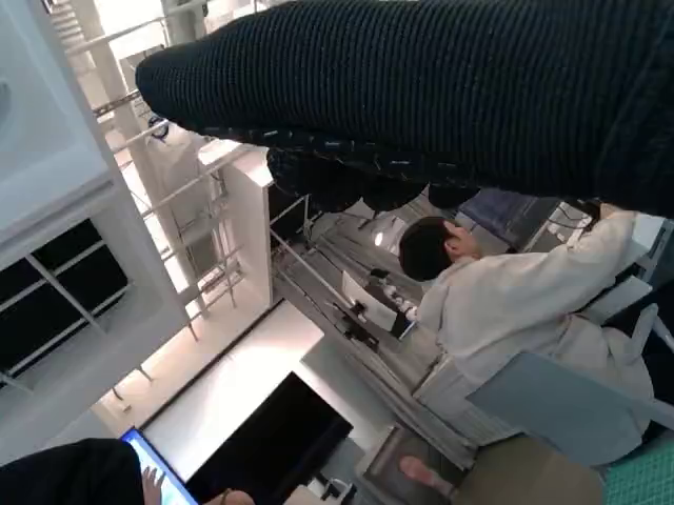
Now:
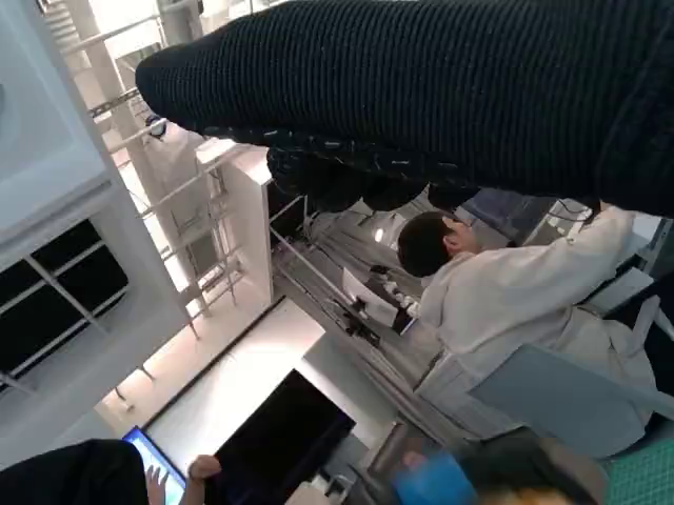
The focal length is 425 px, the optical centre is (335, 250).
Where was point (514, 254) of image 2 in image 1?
[514, 260]
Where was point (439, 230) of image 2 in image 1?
[440, 235]
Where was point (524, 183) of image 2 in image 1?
on the gripper
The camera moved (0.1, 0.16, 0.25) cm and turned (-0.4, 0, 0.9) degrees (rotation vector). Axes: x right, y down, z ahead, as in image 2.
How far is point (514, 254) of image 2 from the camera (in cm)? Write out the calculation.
Same point in image 1: (514, 260)
Lens distortion: small
With the camera's turn undone = (514, 260) rotated by (0.4, 0, -0.9) degrees = (514, 254)
Parallax in x = 514 - 514 = 0 px, too small to triangulate
Estimated depth ≈ 100.1 cm
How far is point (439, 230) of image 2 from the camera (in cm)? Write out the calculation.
Same point in image 1: (440, 235)
Lens distortion: small
With the camera's turn undone = (440, 235) rotated by (0.4, 0, -0.9) degrees = (440, 230)
Parallax in x = 440 - 439 = 1 px, too small to triangulate
Estimated depth ≈ 123.6 cm
